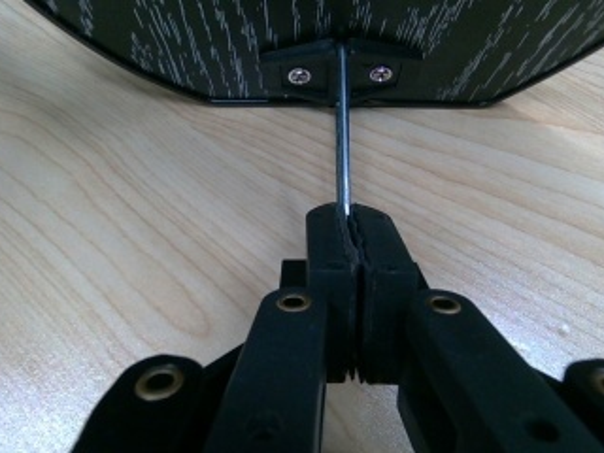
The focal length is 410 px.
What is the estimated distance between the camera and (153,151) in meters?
0.13

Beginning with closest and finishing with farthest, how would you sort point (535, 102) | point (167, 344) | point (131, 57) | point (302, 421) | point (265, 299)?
point (302, 421), point (265, 299), point (167, 344), point (131, 57), point (535, 102)

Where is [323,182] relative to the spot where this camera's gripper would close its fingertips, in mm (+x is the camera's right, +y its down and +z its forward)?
(-4, -20, 16)

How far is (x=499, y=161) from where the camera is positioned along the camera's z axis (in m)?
0.13

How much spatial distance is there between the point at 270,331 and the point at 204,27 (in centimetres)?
8.8

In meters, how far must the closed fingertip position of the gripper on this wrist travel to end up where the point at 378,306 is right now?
0.04

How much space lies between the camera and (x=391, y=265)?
2.95 inches

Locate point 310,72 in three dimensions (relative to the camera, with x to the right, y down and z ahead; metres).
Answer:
(0.002, -0.040, 0.106)

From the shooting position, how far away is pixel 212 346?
10.2 centimetres

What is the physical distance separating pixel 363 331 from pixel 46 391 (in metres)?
0.08

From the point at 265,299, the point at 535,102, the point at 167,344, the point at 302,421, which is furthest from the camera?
the point at 535,102

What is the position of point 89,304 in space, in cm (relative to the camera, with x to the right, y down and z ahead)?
(-5.5, 2.0, 10.7)

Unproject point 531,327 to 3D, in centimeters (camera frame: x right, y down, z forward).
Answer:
(6.0, 2.6, 10.5)

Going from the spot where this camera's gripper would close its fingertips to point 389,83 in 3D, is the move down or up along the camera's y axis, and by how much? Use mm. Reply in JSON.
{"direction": "up", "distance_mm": 46}

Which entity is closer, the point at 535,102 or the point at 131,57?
the point at 131,57

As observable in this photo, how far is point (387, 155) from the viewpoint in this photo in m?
0.13

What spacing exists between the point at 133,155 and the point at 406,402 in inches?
4.29

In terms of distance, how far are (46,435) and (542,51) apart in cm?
16.1

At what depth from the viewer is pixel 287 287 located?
0.247 ft

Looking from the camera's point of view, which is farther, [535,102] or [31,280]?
[535,102]

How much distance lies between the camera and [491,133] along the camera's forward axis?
0.458ft

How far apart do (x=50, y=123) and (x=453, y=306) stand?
5.51 inches

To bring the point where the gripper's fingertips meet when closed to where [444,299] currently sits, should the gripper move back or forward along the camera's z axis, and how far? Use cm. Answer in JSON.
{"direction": "back", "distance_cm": 4.1}

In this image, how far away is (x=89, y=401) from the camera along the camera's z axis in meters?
0.10

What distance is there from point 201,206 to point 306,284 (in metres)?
0.06

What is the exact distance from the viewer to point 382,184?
0.13m

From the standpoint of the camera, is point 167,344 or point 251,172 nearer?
point 167,344
